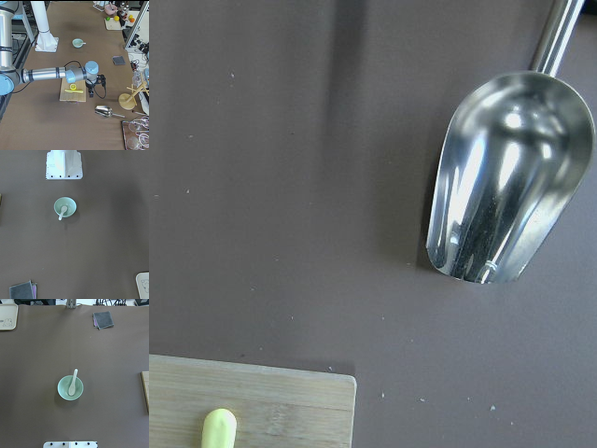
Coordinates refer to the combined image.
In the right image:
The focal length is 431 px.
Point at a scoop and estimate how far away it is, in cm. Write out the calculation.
Pixel: (506, 177)
Endpoints: (459, 104), (582, 179)
Apparent size = sqrt((582 - 459)^2 + (179 - 104)^2) = 144 px
Physical size ≈ 9.7 cm
Depth = focal length * physical size / apparent size = 431 * 9.7 / 144 = 29.0 cm
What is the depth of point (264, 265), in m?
0.33
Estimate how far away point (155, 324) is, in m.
0.32
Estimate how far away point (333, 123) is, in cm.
33.1
